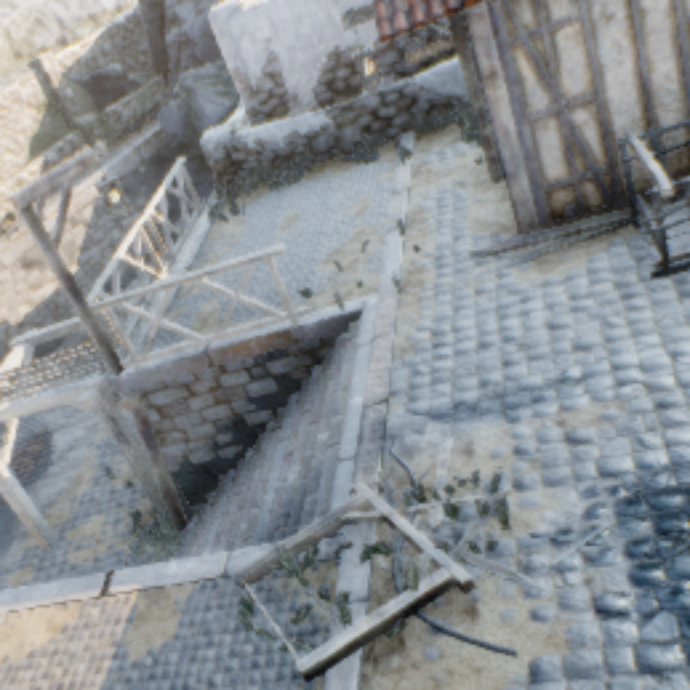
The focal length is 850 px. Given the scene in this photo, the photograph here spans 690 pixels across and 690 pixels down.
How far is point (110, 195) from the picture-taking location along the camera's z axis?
12274 mm

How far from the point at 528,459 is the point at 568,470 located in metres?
0.40

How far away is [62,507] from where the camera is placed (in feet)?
53.7

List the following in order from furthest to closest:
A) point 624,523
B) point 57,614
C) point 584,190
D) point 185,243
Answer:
point 185,243, point 584,190, point 57,614, point 624,523

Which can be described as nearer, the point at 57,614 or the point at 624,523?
the point at 624,523

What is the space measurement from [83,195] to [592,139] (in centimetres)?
1671

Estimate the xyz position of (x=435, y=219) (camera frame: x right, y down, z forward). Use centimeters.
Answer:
(122, -175, 1323)

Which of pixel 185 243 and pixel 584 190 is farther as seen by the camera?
pixel 185 243

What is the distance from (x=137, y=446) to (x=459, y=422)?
275 inches

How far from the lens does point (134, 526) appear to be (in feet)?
48.4

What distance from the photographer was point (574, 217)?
11.4 m

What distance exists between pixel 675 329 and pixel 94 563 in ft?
33.4

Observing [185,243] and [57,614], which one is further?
[185,243]

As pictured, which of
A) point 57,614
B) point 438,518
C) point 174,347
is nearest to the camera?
point 438,518

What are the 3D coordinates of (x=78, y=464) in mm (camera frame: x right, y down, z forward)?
(-5814, 2622, 17664)

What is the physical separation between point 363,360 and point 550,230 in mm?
2954

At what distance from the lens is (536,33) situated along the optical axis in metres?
10.4

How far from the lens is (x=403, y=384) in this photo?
9.67 m

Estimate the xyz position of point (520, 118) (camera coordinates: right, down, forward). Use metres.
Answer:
(1.94, -2.55, 10.83)

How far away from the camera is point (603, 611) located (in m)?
6.22

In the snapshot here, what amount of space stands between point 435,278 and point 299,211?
4.86 metres

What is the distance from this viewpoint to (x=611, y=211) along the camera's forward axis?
37.1ft

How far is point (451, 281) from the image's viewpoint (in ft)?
37.4
